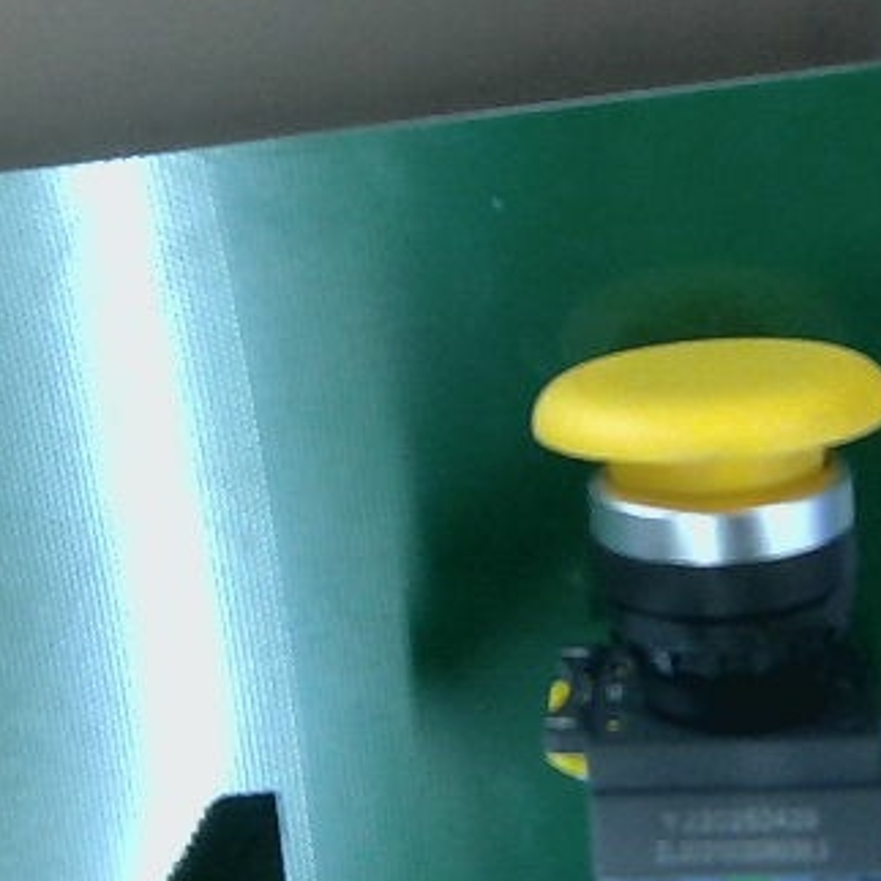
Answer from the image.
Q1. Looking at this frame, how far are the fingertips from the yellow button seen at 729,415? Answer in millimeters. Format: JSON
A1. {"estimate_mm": 56}

